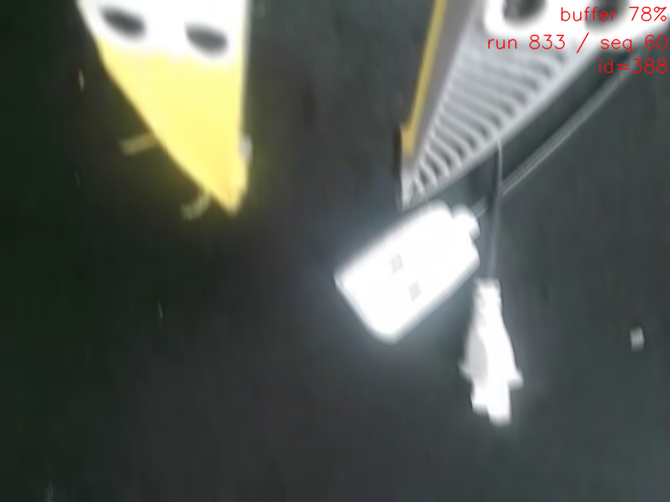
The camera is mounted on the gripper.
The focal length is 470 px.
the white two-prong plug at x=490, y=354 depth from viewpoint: 183 mm
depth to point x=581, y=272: 207 mm
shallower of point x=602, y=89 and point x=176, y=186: point x=176, y=186
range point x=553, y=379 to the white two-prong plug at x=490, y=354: 47 mm
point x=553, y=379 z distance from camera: 210 mm
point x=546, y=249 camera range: 203 mm
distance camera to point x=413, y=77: 189 mm
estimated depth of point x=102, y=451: 178 mm
